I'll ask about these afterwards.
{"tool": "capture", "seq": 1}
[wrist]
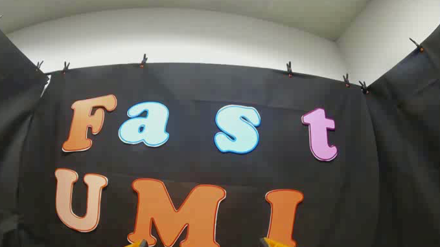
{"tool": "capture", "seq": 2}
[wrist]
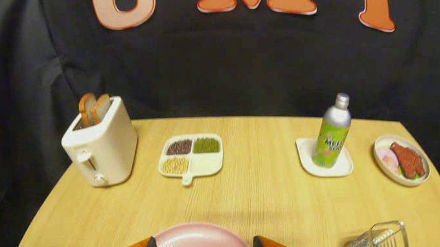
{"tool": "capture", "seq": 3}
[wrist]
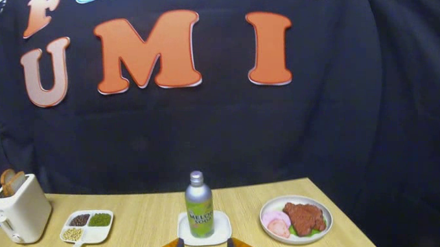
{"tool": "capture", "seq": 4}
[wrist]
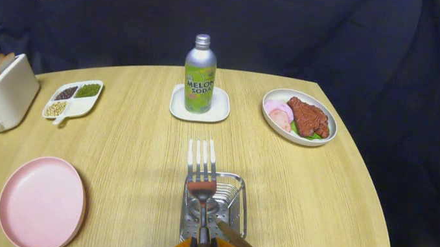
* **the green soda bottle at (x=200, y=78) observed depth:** 40 cm
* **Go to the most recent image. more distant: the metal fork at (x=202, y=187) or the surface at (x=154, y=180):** the surface at (x=154, y=180)
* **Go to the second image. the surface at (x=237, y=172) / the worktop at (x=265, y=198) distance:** 10 cm
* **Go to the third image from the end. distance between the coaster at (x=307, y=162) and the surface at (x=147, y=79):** 65 cm
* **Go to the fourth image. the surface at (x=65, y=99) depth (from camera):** 45 cm
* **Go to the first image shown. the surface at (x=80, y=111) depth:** 89 cm
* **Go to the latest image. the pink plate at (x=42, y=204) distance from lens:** 25 cm
